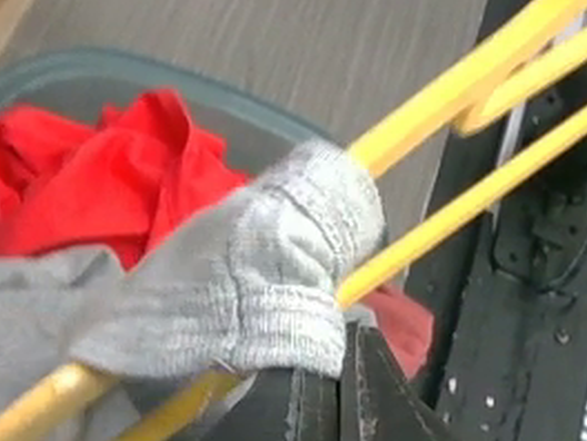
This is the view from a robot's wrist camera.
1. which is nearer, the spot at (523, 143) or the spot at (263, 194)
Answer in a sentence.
Comparing the spot at (523, 143) and the spot at (263, 194), the smaller distance from the camera belongs to the spot at (263, 194).
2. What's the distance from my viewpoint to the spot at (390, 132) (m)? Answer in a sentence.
The image puts the spot at (390, 132) at a depth of 0.150 m.
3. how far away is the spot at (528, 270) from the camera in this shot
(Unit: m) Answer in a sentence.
The estimated depth of the spot at (528, 270) from the camera is 0.608 m.
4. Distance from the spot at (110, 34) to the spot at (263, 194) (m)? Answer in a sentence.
The spot at (263, 194) and the spot at (110, 34) are 0.508 m apart.
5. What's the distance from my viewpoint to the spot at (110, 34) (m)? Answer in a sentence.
The range from the camera to the spot at (110, 34) is 0.611 m.
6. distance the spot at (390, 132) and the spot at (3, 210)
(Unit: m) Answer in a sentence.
Measured point to point, the spot at (390, 132) and the spot at (3, 210) are 0.356 m apart.
